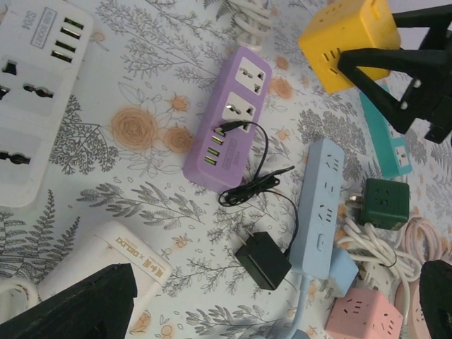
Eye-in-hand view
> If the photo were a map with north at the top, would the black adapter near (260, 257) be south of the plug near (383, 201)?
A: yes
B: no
A
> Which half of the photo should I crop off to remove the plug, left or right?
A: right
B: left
A
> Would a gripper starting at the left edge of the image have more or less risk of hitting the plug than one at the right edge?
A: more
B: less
B
